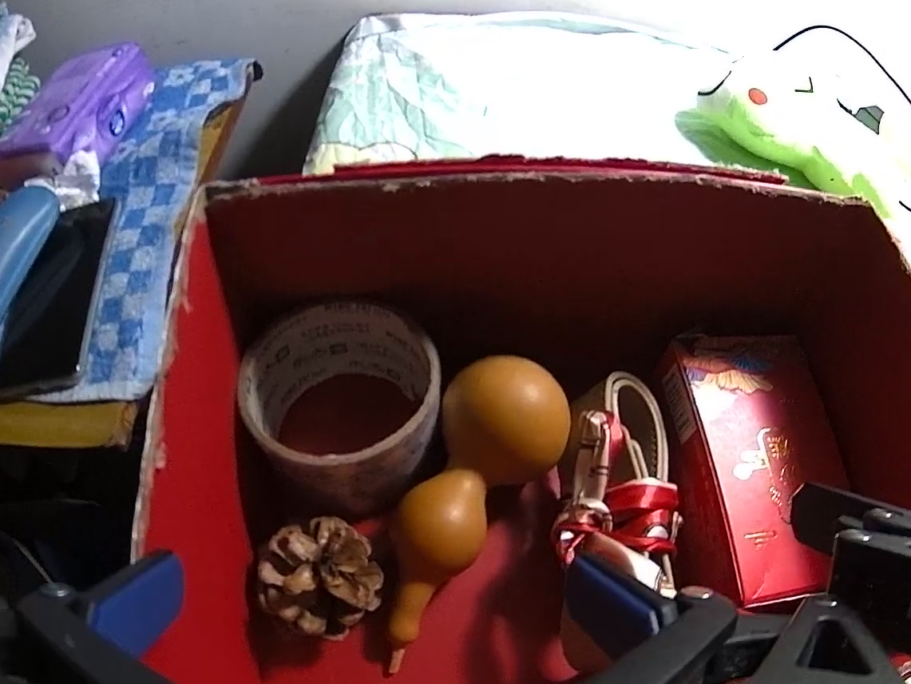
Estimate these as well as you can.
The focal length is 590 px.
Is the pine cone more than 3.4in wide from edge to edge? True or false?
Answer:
False.
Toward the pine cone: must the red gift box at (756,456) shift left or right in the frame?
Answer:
Left.
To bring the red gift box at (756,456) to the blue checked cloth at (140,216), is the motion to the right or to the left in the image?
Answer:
Left.
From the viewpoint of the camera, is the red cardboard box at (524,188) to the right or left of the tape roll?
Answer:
Right.
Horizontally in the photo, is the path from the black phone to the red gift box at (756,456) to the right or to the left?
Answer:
Right.
